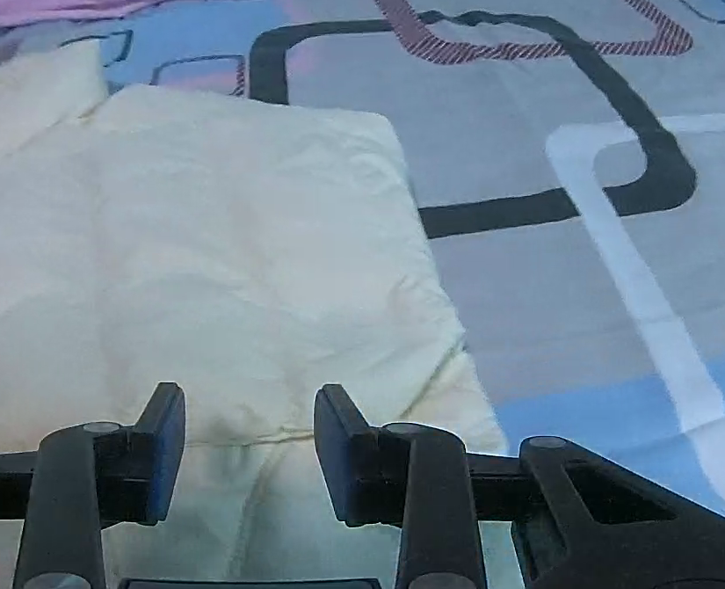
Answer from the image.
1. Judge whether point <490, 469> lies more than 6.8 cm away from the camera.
Yes.
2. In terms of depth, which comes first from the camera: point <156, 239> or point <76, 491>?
point <76, 491>
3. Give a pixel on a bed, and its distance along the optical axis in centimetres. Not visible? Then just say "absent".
<646, 127>, 35.8 cm
